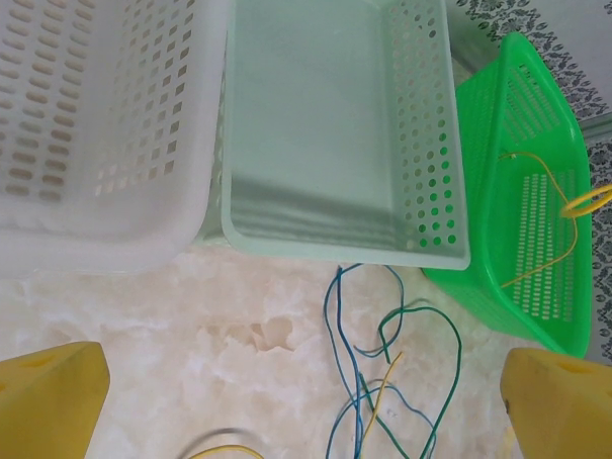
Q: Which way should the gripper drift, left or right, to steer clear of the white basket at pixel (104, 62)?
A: Right.
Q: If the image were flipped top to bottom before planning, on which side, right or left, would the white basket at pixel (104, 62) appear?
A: Left.
